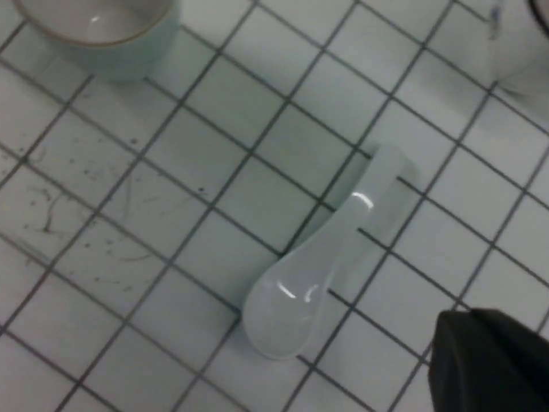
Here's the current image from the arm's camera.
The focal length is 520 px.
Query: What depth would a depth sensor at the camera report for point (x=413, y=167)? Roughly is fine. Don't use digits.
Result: thirty-one centimetres
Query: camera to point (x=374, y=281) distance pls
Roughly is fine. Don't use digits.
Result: thirty centimetres
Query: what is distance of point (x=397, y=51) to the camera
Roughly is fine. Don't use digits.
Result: thirty-three centimetres
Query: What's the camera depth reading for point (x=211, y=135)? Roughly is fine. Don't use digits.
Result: thirty centimetres
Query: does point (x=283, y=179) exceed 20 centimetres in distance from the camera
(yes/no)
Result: yes
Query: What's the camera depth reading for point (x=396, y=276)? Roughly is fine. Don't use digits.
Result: thirty centimetres
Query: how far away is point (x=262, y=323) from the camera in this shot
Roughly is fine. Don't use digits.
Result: twenty-seven centimetres
